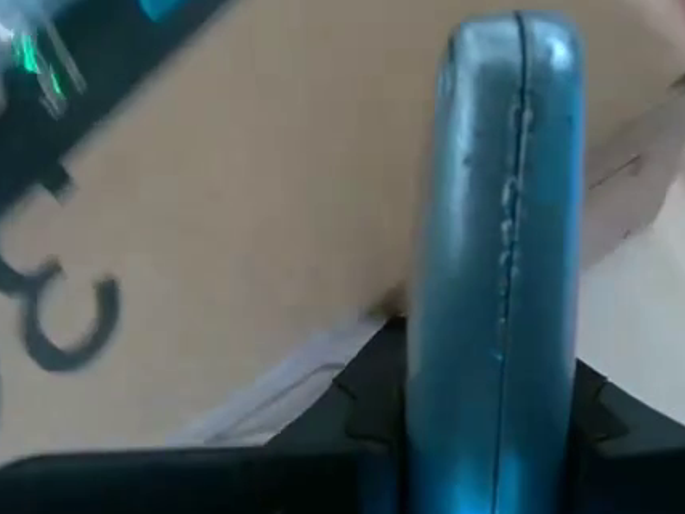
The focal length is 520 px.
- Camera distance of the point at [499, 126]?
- 6.2 cm.
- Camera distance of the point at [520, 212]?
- 6.1 cm.
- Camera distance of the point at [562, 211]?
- 6.1 cm.
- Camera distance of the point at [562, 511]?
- 6.2 cm.
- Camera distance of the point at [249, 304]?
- 12.2 cm.
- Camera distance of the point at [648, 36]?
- 9.5 cm.
